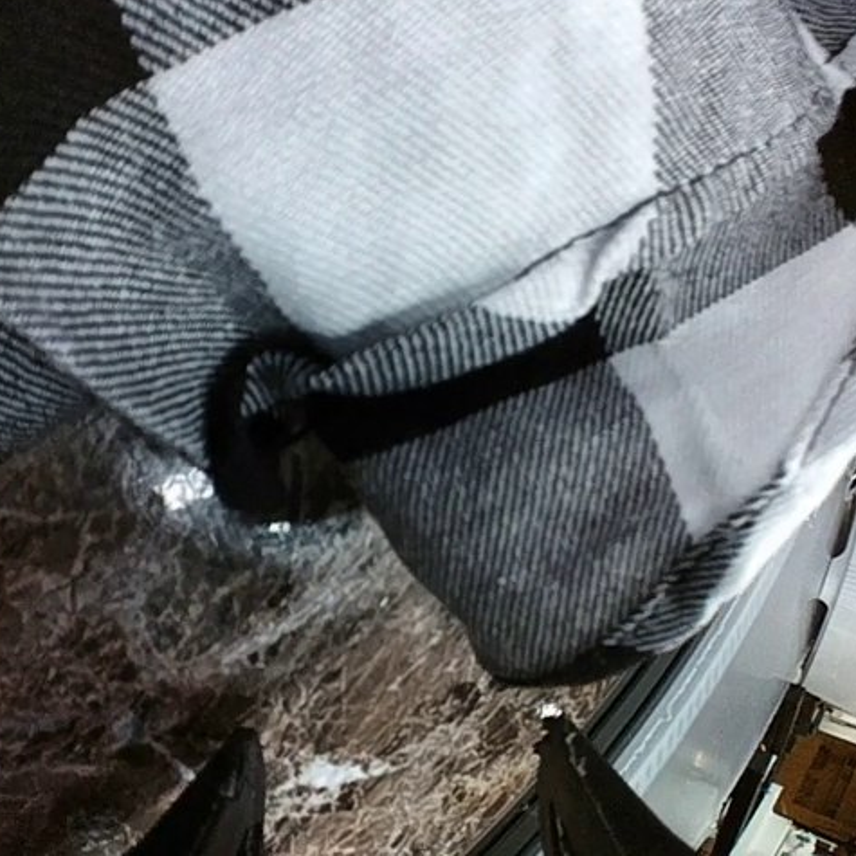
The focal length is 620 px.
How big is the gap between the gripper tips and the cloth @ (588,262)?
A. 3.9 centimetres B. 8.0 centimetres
B.
